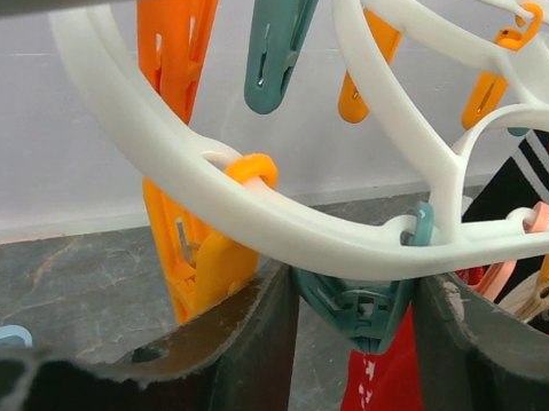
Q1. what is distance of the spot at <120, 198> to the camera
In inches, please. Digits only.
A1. 25.8

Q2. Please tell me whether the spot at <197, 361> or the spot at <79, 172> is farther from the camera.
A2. spot at <79, 172>

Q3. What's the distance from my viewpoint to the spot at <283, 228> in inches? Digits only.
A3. 3.9

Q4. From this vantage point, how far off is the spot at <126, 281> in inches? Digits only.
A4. 24.2

